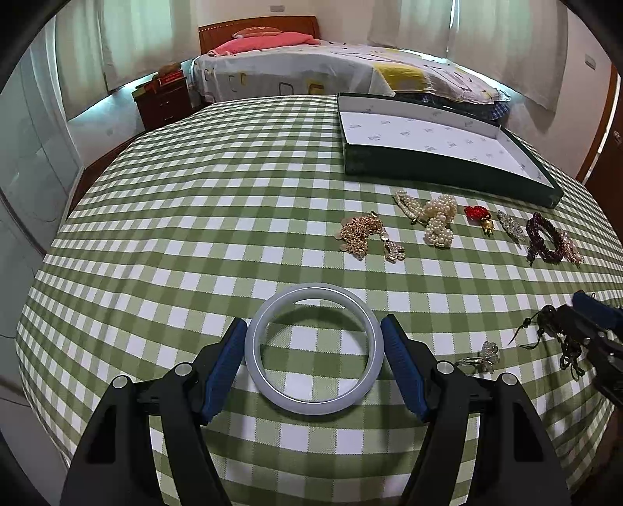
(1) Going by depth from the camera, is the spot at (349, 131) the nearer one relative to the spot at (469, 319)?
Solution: no
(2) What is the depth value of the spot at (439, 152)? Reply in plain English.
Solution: It's roughly 10.4 inches from the lens.
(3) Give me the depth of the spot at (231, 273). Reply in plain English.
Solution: Somewhere near 6.3 inches.
